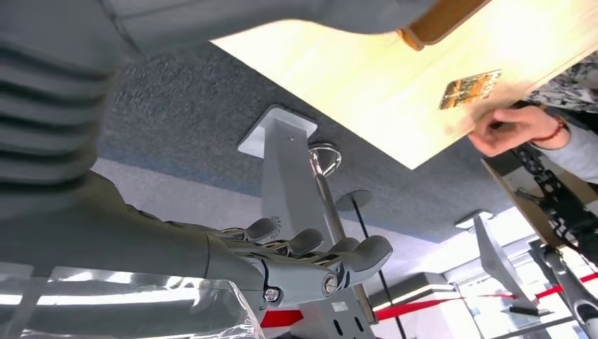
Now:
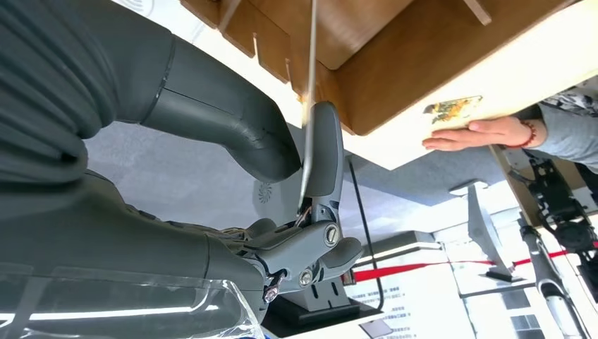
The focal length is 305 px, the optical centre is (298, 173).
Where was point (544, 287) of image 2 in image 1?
[581, 310]
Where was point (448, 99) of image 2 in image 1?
[470, 74]
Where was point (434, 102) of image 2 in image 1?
[456, 78]
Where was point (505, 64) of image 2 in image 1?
[523, 30]
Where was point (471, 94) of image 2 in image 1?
[492, 68]
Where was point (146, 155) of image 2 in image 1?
[146, 205]
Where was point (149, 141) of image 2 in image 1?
[150, 189]
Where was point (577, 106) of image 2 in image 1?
[584, 103]
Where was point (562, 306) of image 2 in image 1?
out of view
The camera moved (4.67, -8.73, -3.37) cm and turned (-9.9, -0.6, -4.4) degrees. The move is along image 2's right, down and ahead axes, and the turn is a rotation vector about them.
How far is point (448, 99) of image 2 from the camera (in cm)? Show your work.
In image 1: (470, 74)
Lens distortion: small
Corrected for the turn = (470, 74) rotated by (9.9, 0.6, 4.4) degrees = (497, 26)
Disparity in y = 26 − 99 = -73 px
Pixels from centre = 26 − 173 = -147 px
Depth = (focal length × move down − pixels from centre × move ahead) / disparity = (305 × (-8.73) − (-147) × (-3.37)) / (-73) = (-2662.65 − 495.39) / (-73) = -3158.04 / (-73) = 43.3 cm
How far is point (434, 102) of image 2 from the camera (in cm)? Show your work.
In image 1: (456, 78)
Lens distortion: small
Corrected for the turn = (456, 78) rotated by (9.9, 0.6, 4.4) degrees = (481, 30)
Disparity in y = 30 − 102 = -72 px
Pixels from centre = 30 − 173 = -143 px
Depth = (focal length × move down − pixels from centre × move ahead) / disparity = (305 × (-8.73) − (-143) × (-3.37)) / (-72) = (-2662.65 − 481.91) / (-72) = -3144.56 / (-72) = 43.7 cm
